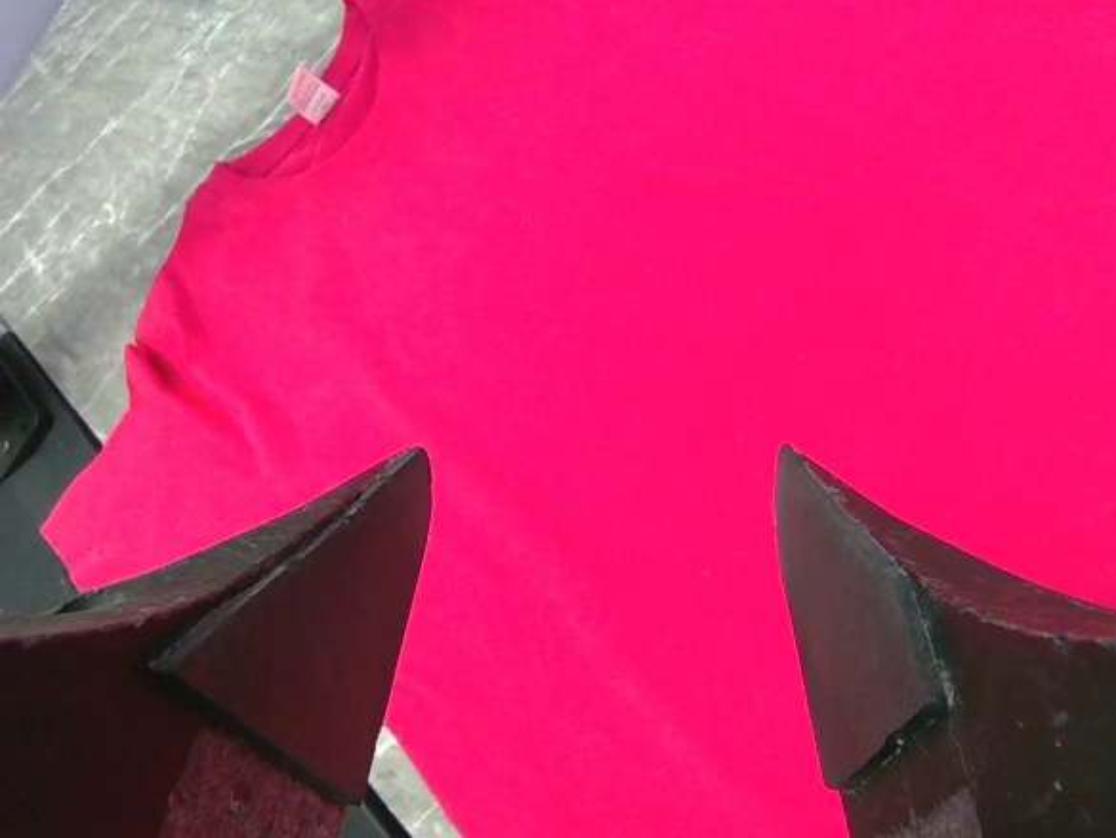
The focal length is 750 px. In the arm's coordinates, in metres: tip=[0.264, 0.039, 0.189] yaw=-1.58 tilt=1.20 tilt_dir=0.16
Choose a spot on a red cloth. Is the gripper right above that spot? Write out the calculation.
Red cloth: pixel (659, 203)
Where the gripper would land: (786, 538)
Offset right in the image ≈ -0.054 m
Offset up in the image ≈ 0.164 m
Image right, in the arm's axes = (cos(yaw), sin(yaw)) = (cos(-1.58), sin(-1.58)) = (-0.009, -1.000)
Image up, in the arm's axes = (-sin(yaw), cos(yaw)) = (1.000, -0.009)
Move = offset right × image right + offset up × image up = -0.054 × (-0.009, -1.000) + 0.164 × (1.000, -0.009) = (0.164, 0.053) m
New position = tip + move = (0.264, 0.039) + (0.164, 0.053) = (0.428, 0.092) m
Length of the move = √(0.164² + 0.053²) = 0.172 m
Lined up (within 0.02 m)? 0.172 ≥ 0.02, so no
